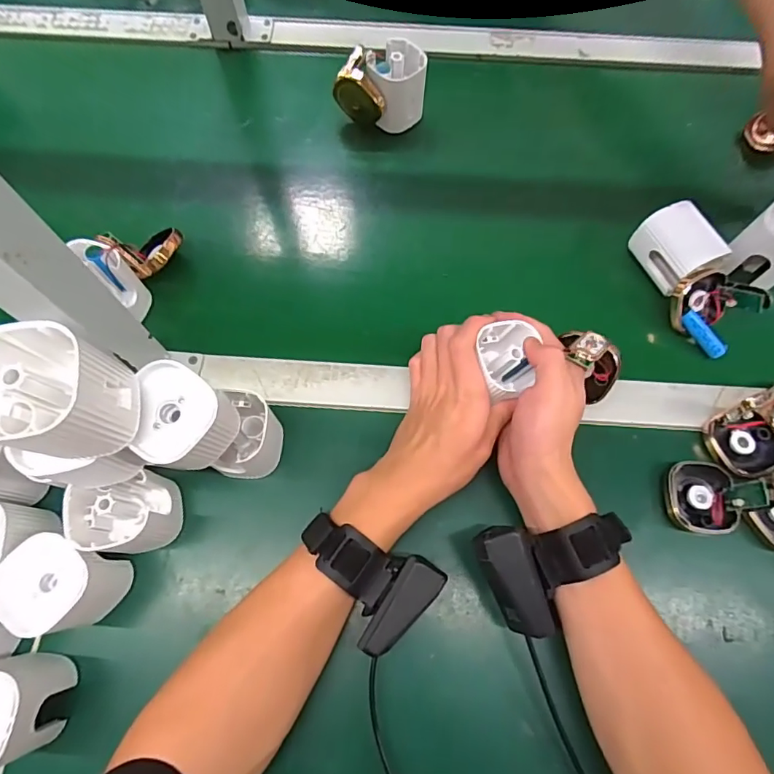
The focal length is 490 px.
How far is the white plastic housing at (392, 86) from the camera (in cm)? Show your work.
Opposite edges: (395, 38), (395, 134)
Physical size ≈ 10.0 cm
Size in the image = 134 - 38 = 96 px
Depth = focal length × physical size / size in the image = 490 × 10.0 / 96 = 51.0 cm
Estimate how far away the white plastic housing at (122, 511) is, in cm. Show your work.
Opposite edges: (63, 531), (183, 503)
Physical size ≈ 8.9 cm
Size in the image = √((183 - 63)² + (531 - 503)²) = 123 px
Depth = focal length × physical size / size in the image = 490 × 8.9 / 123 = 35.5 cm
